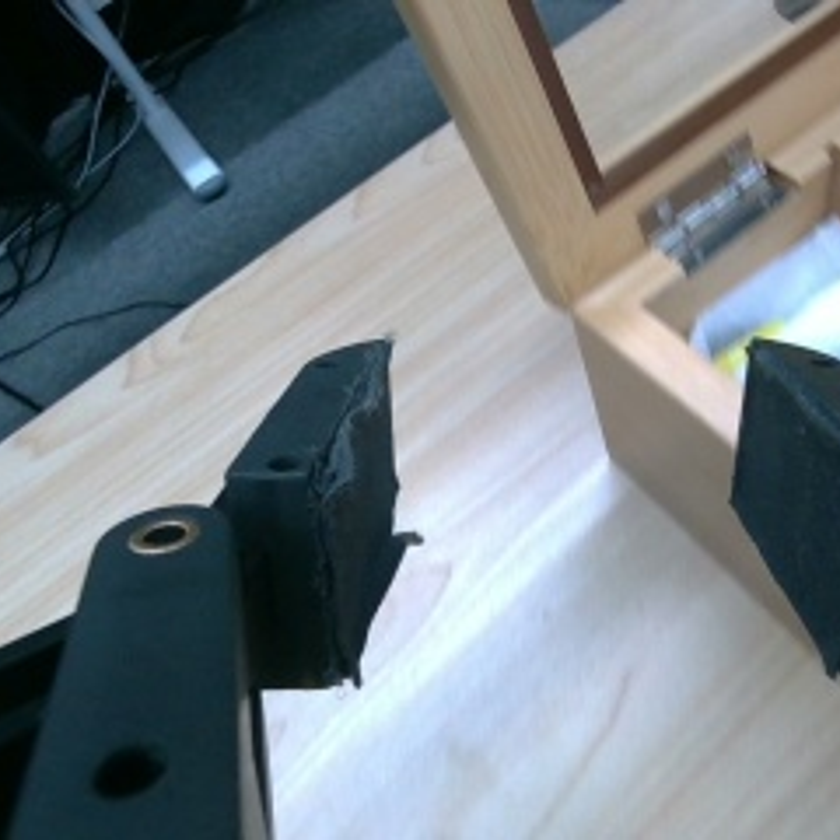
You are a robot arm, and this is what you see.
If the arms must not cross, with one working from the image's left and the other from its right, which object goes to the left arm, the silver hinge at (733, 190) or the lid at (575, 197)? the lid
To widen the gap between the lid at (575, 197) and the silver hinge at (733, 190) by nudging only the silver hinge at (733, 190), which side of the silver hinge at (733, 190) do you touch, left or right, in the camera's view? left
